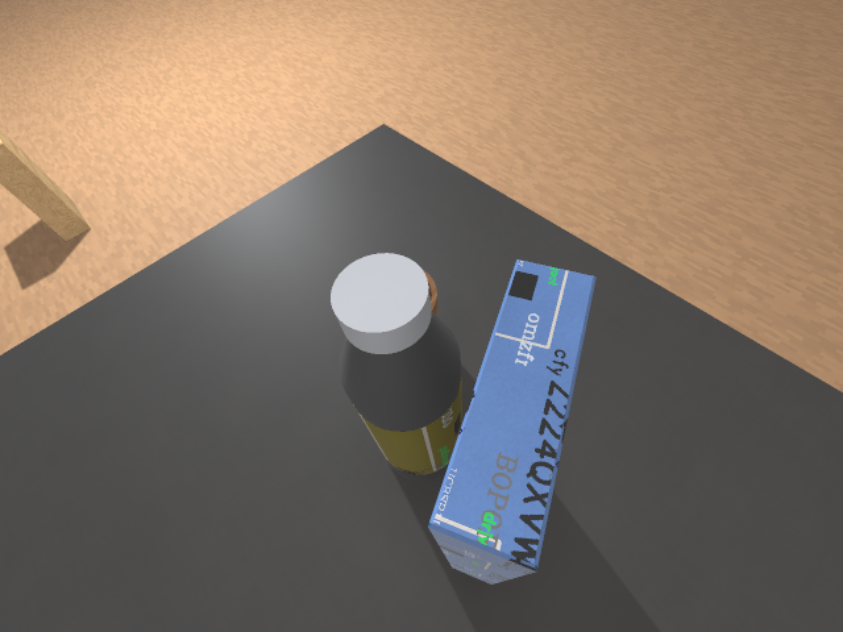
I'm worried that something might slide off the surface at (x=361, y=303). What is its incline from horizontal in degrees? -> 0°
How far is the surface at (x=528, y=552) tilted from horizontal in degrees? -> 1°
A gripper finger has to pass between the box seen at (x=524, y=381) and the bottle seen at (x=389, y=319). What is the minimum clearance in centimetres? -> 1.4cm
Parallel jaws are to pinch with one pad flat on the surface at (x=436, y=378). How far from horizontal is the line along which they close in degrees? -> 21°
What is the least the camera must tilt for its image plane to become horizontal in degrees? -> 34°
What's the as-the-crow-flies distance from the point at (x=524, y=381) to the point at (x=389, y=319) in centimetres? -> 4.5cm
